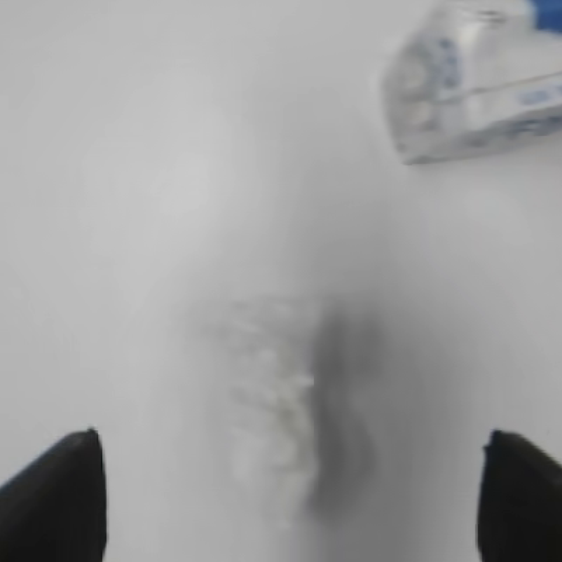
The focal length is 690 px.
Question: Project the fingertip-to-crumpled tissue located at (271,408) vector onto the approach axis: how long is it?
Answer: 17.6 cm.

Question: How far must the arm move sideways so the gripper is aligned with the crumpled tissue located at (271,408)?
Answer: Left: 0.7 cm.

